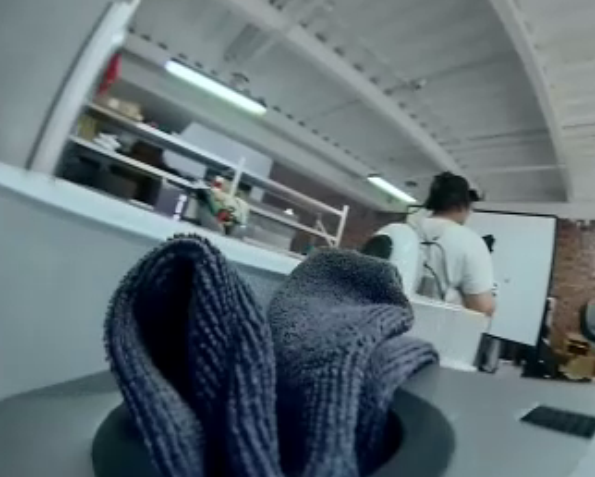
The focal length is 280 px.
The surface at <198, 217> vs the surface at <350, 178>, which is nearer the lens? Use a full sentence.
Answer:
From the camera's viewpoint, the closer of the surface at <198, 217> and the surface at <350, 178> is the surface at <198, 217>.
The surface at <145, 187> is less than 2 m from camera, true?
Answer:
No.
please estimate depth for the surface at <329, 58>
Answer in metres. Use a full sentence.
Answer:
Looking through the camera, the surface at <329, 58> is about 2.27 m away.
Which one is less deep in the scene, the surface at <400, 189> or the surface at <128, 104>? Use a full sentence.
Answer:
In this photo, of the surface at <400, 189> and the surface at <128, 104>, the one closer to the camera is the surface at <128, 104>.
